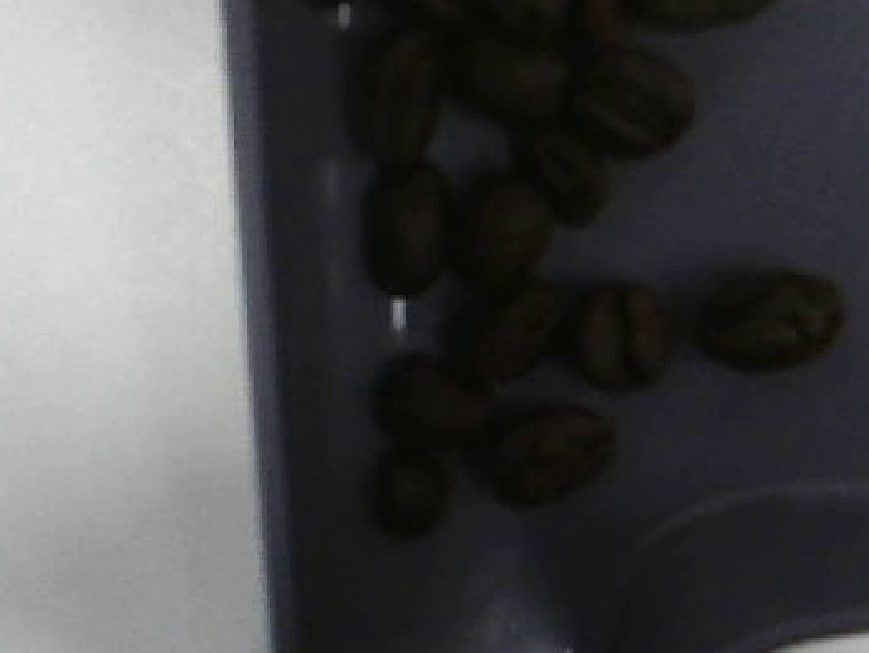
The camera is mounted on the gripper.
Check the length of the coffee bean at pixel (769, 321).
about 1.3 centimetres
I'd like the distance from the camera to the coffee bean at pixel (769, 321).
about 12.0 centimetres
